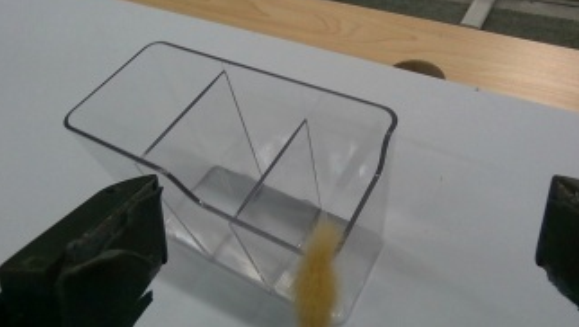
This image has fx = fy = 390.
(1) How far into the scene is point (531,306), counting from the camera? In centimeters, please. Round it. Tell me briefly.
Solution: The depth of point (531,306) is 19 cm.
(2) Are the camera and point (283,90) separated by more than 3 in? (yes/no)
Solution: Yes
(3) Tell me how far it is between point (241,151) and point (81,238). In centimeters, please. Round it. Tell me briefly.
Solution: The actual distance between point (241,151) and point (81,238) is close to 16 cm.
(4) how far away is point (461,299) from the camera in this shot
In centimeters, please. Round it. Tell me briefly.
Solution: The z-distance from the camera to point (461,299) is 20 cm.
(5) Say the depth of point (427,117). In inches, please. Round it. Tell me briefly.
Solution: Along the camera's viewing axis, point (427,117) is 11 in out.
